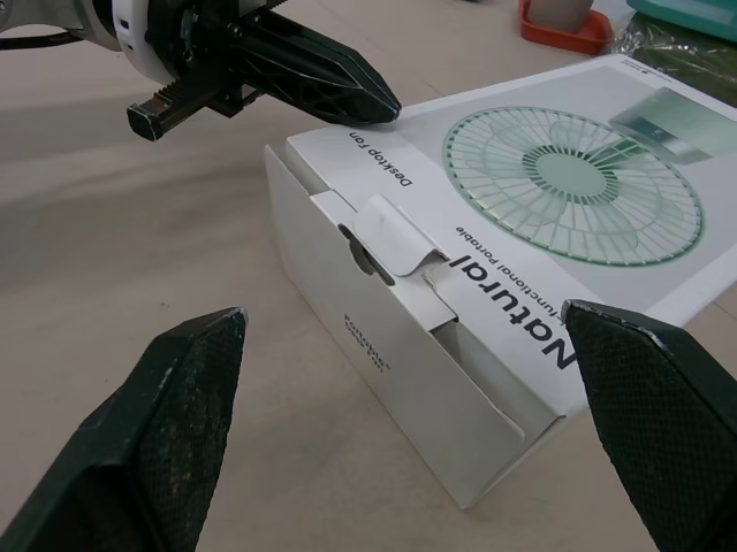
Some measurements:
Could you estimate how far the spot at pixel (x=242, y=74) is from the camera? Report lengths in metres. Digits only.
0.200
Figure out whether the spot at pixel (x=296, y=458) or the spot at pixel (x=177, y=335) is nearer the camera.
spot at pixel (x=177, y=335)
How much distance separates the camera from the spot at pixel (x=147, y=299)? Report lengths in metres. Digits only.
0.222
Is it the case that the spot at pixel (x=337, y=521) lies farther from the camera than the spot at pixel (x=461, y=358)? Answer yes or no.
yes
